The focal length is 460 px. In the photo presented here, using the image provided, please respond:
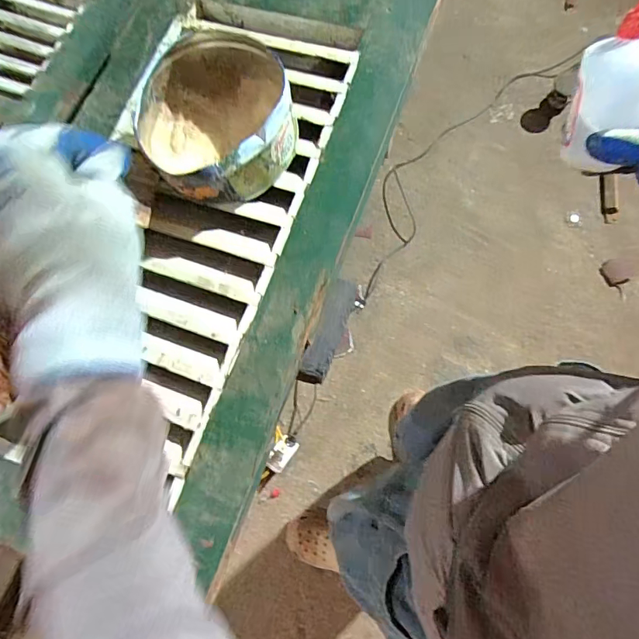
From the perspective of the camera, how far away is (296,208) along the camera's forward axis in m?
0.441

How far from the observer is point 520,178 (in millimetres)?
1453

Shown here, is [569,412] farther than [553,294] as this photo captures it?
No

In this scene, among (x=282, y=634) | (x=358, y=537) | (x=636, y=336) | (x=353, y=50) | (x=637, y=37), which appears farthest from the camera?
(x=636, y=336)

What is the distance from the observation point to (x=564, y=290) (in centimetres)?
137.5

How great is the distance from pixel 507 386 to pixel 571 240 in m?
1.218

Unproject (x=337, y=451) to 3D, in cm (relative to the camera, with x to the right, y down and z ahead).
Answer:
(5.0, 36.3, 126.1)

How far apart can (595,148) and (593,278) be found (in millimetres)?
1189

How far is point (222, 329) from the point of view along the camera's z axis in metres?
0.421

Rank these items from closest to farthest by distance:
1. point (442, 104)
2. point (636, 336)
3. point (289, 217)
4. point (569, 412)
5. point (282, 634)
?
point (569, 412) → point (289, 217) → point (282, 634) → point (636, 336) → point (442, 104)

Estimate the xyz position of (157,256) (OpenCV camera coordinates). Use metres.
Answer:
(-0.158, -0.062, 0.448)

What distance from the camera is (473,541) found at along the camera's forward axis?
1.021 feet

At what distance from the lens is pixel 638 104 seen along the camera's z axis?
352 mm

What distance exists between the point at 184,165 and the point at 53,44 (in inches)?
20.55

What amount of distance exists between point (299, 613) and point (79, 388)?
121.1 centimetres

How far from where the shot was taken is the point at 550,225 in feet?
4.672

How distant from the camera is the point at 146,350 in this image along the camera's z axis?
1.365 feet

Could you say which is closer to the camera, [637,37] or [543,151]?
[637,37]

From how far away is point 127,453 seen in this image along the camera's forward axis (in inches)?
8.09

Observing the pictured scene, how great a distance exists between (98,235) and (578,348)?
1388mm

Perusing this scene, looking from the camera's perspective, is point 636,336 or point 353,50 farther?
point 636,336

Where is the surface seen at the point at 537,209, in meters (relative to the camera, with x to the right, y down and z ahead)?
(0.680, -0.343, 1.435)

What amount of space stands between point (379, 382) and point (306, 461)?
297mm
